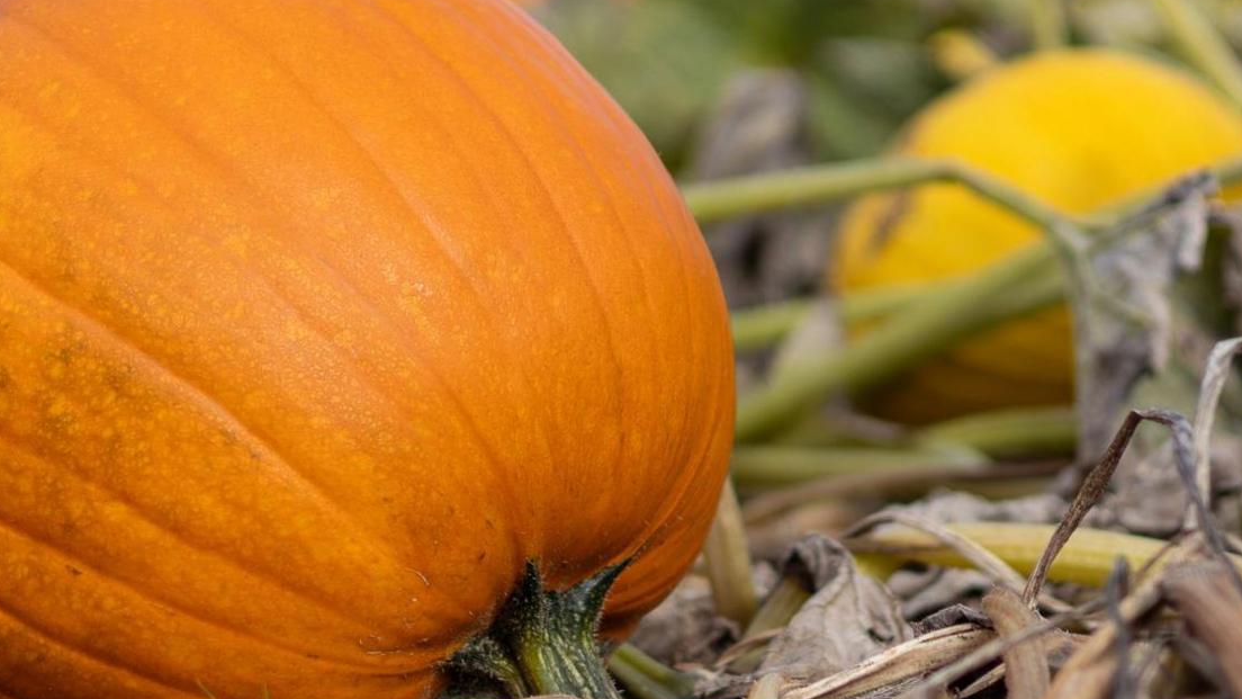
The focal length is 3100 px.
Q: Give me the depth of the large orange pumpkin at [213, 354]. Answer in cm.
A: 85.5 cm
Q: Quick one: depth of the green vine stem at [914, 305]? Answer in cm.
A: 121.7 cm
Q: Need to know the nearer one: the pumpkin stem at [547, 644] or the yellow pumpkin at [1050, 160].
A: the pumpkin stem
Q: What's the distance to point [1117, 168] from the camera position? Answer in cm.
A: 127.9 cm
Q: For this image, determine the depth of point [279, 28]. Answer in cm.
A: 90.3 cm
